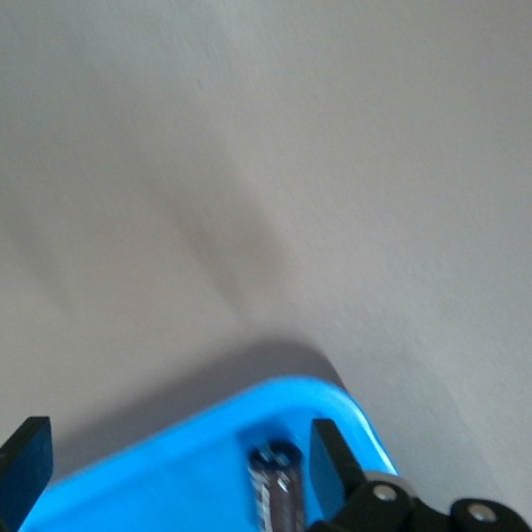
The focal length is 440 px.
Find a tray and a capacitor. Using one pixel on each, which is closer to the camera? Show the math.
Tray: at (181, 475), depth ≈ 25.2 cm
Capacitor: at (279, 487), depth ≈ 21.8 cm
Compare the depths: 21.8 < 25.2
Answer: capacitor
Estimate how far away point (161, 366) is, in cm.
24.2
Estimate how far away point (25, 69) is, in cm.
21.9
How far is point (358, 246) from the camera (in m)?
0.217
